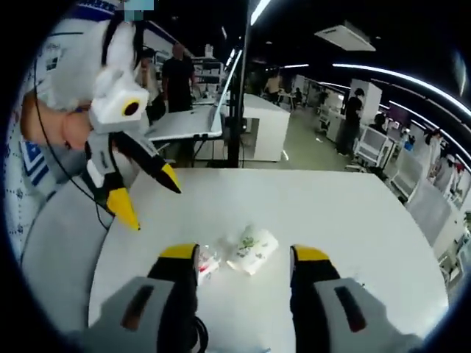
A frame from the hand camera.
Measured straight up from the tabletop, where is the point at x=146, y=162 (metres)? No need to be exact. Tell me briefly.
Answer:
The point at x=146, y=162 is 0.19 m above the tabletop.
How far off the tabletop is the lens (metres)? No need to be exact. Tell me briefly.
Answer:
The lens's height over the tabletop is 0.30 m.
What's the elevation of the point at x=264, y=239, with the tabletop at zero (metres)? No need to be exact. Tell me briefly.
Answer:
The point at x=264, y=239 is 0.06 m above the tabletop.
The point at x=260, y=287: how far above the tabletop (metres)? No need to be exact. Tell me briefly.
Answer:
Measured up from the tabletop, the point at x=260, y=287 is at 0.00 m.
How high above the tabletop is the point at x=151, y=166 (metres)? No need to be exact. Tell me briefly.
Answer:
Relative to the tabletop, the height of the point at x=151, y=166 is 0.18 m.
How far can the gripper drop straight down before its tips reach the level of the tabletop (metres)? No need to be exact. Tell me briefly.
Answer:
The fingertips are 0.18 m off the tabletop.
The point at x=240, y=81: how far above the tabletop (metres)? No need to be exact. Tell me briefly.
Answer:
Relative to the tabletop, the height of the point at x=240, y=81 is 0.30 m.
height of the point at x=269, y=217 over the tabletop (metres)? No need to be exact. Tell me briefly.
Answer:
Measured up from the tabletop, the point at x=269, y=217 is at 0.00 m.
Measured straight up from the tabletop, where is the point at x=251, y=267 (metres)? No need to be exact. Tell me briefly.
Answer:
The point at x=251, y=267 is 0.05 m above the tabletop.
